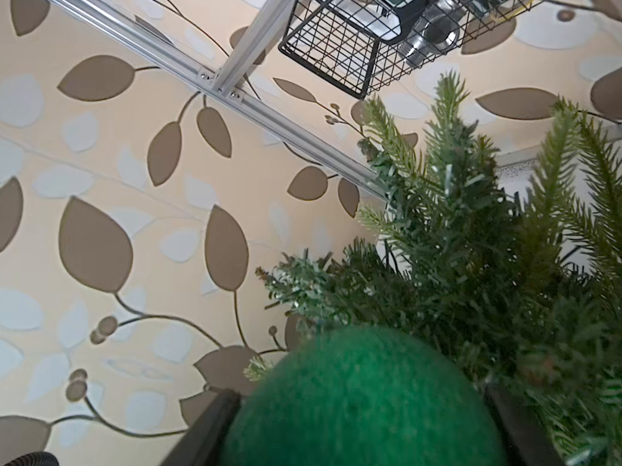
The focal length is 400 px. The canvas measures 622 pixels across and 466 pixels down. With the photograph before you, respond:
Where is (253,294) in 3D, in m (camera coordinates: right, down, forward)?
(-0.106, 0.106, 0.815)

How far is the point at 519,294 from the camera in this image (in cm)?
15.3

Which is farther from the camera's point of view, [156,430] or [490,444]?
[156,430]

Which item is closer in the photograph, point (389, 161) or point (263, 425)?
point (263, 425)

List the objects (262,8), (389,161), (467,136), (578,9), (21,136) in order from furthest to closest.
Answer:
(21,136)
(262,8)
(578,9)
(389,161)
(467,136)

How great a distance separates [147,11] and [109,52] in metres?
0.108

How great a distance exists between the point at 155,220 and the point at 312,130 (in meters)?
0.342

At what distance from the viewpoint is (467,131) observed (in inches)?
5.99

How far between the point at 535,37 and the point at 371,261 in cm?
38.6

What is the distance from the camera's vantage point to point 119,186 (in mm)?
718

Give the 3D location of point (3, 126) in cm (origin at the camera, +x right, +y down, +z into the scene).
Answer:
(-46.6, -15.7, 65.0)

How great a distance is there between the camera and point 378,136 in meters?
0.195

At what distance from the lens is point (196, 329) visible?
0.765 m

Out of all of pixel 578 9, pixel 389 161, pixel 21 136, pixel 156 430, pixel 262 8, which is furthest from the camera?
pixel 156 430

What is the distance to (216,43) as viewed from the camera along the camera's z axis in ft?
2.197

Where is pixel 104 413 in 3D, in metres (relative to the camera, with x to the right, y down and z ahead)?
(-0.317, 0.257, 0.698)

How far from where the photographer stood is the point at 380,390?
2.94 inches

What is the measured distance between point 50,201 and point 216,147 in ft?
0.906

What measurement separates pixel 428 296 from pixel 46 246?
68.4 cm

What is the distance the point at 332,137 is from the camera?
2.698 feet

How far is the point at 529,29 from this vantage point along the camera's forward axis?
0.402 metres

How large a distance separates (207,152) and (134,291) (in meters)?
0.264

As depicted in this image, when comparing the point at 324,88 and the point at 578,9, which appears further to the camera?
the point at 324,88
